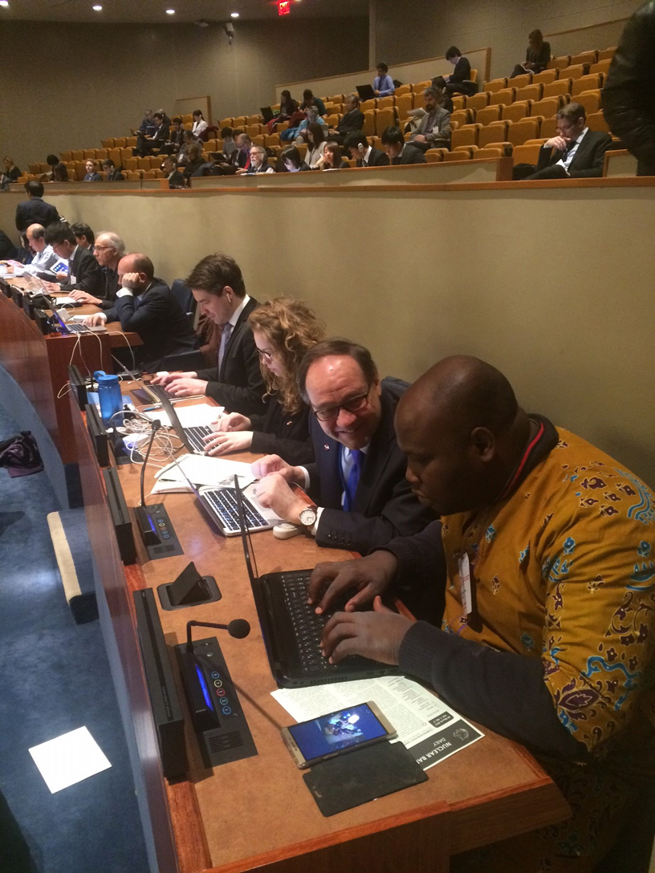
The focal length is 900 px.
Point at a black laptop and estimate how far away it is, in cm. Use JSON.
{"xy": [297, 626], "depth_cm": 128.1}
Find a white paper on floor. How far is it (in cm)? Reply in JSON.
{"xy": [69, 759], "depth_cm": 184.5}
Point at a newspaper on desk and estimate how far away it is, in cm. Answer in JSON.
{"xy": [396, 705], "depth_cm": 113.7}
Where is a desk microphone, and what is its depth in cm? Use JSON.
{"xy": [231, 629], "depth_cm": 117.0}
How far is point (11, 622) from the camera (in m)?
2.334
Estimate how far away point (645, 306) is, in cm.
144.1
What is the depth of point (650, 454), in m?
1.481
